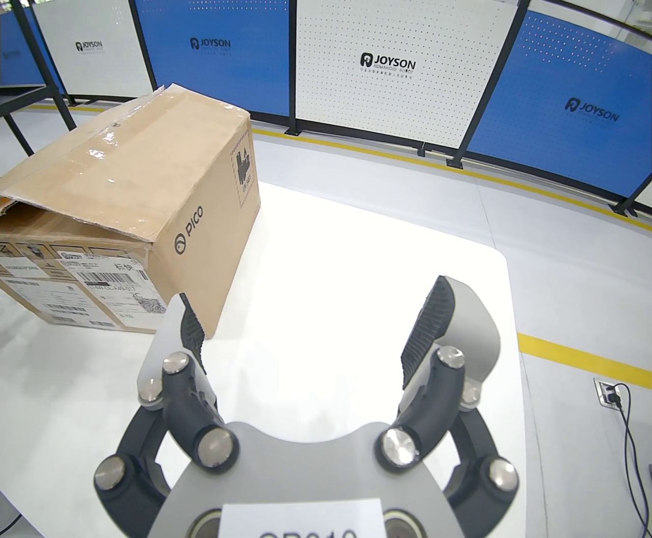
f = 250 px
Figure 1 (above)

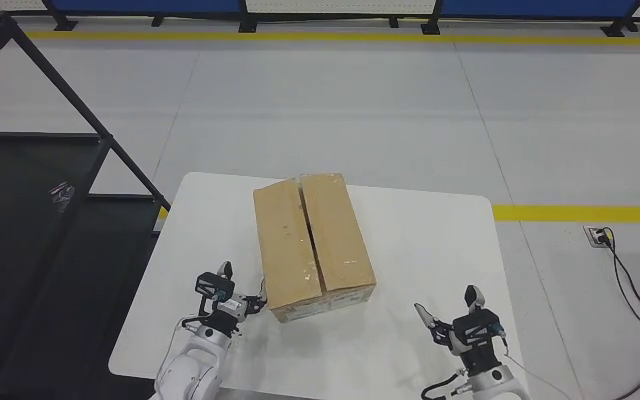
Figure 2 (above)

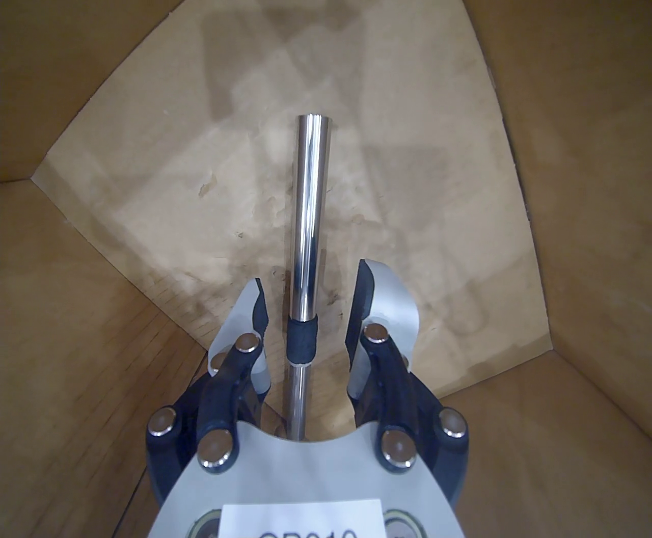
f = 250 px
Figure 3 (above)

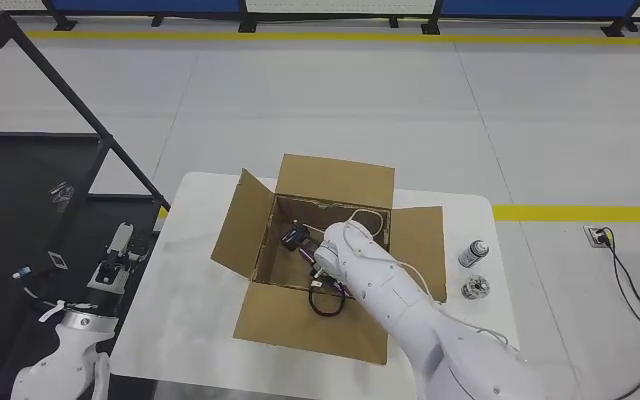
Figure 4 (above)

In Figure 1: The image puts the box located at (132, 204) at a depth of 0.21 metres.
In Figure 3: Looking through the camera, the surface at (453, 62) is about 0.10 metres away.
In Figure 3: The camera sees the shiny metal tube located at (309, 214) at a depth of 0.13 metres.
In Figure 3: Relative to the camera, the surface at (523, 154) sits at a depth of 0.12 metres.
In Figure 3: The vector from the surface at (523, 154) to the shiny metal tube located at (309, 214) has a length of 0.11 metres.
